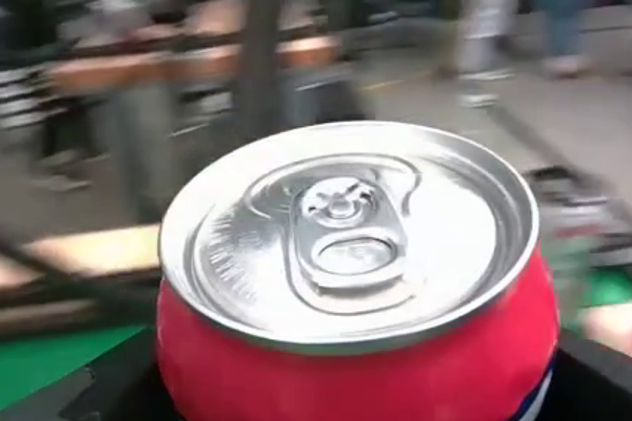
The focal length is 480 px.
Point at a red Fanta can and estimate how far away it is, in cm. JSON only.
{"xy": [356, 303], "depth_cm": 6.2}
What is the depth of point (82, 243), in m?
0.613
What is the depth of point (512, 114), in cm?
300.6
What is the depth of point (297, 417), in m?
0.061
